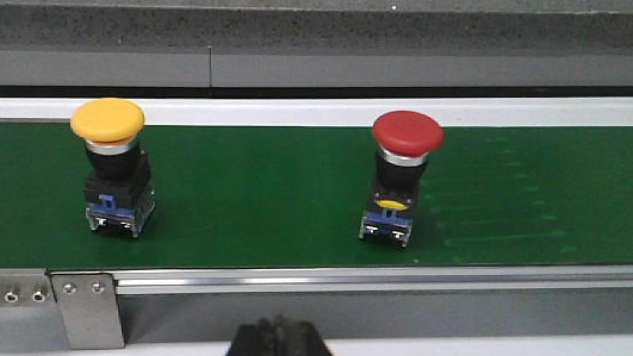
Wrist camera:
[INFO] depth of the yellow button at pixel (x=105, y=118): 30.9 centimeters
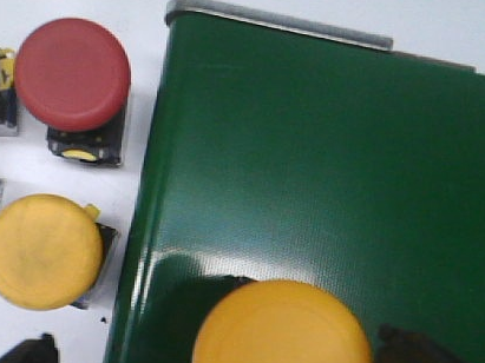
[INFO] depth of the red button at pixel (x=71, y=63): 19.2 centimeters
